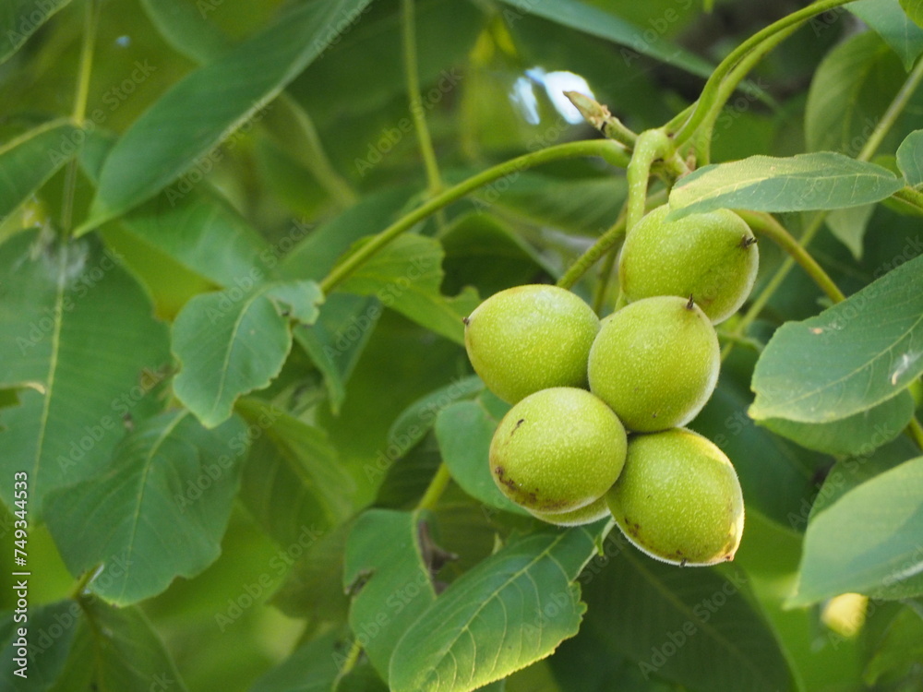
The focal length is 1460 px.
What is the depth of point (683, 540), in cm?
46.1
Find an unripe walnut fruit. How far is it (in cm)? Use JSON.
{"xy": [678, 498], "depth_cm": 45.7}
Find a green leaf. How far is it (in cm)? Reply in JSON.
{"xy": [784, 184], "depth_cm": 45.1}
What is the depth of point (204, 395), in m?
0.565
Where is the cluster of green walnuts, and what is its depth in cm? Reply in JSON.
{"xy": [623, 391], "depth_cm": 46.6}
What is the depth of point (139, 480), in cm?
60.4
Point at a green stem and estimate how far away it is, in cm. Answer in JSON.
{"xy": [464, 189], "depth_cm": 58.7}
